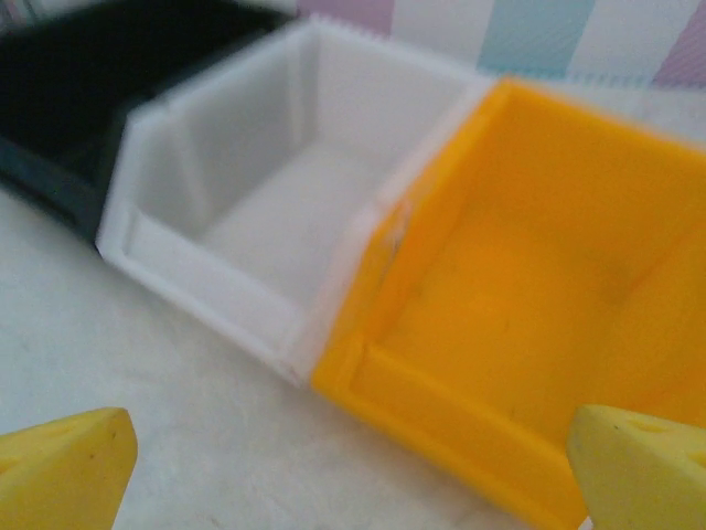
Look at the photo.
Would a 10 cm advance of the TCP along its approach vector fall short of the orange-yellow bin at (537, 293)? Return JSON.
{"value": true}
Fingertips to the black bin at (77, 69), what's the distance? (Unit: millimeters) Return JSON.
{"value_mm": 292}
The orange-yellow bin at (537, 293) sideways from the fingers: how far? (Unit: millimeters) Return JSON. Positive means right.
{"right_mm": 104}
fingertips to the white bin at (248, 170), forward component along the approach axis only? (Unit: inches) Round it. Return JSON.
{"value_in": 8}
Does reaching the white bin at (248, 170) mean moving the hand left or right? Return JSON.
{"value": "left"}
